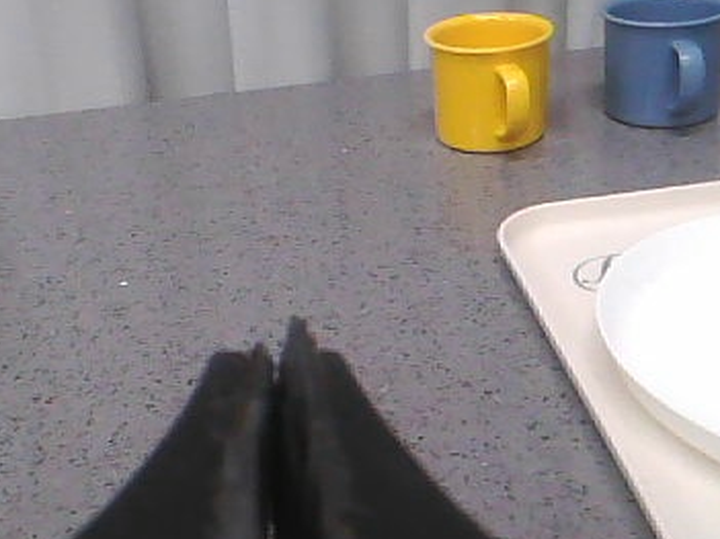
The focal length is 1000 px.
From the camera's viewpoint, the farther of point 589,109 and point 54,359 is point 589,109.
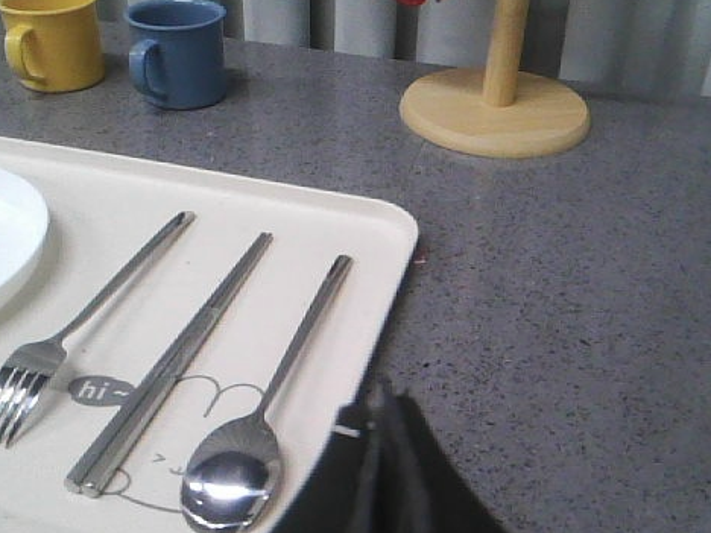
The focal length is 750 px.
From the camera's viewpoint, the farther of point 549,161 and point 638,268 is point 549,161.
